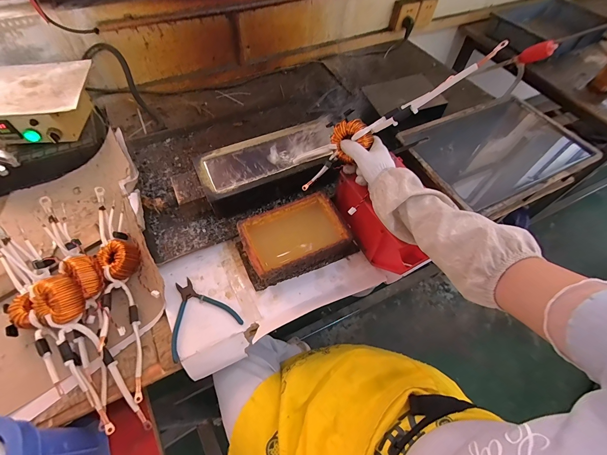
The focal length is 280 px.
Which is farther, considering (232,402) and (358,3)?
(358,3)

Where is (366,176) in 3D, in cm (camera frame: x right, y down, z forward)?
(11.6, -9.3, 51.3)

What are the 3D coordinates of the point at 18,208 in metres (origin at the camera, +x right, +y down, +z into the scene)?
(-0.662, -0.044, 0.653)

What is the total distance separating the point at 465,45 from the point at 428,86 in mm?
898

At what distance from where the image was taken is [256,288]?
21.66 inches

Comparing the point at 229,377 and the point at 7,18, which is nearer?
the point at 229,377

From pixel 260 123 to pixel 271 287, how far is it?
1.636ft

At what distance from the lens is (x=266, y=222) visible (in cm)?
57.7

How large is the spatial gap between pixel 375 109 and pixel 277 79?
1.264ft

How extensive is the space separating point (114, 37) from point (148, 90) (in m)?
0.148

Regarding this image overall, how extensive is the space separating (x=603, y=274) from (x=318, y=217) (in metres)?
1.555

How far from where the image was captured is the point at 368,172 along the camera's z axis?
0.504 metres

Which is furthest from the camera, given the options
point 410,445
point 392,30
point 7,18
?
point 392,30

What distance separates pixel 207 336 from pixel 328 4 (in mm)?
1069

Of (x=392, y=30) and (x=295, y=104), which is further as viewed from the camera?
(x=392, y=30)

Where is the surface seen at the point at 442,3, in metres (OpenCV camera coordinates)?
(0.647, -1.046, 1.314)

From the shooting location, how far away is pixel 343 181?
576 millimetres

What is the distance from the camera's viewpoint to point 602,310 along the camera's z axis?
0.760 feet

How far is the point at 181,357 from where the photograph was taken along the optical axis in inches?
19.02

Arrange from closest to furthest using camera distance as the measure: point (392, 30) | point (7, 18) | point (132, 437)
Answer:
point (132, 437) → point (7, 18) → point (392, 30)

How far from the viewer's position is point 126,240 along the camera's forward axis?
1.932 ft

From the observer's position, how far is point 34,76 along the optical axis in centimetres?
67.0

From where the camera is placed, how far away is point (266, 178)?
0.605 meters
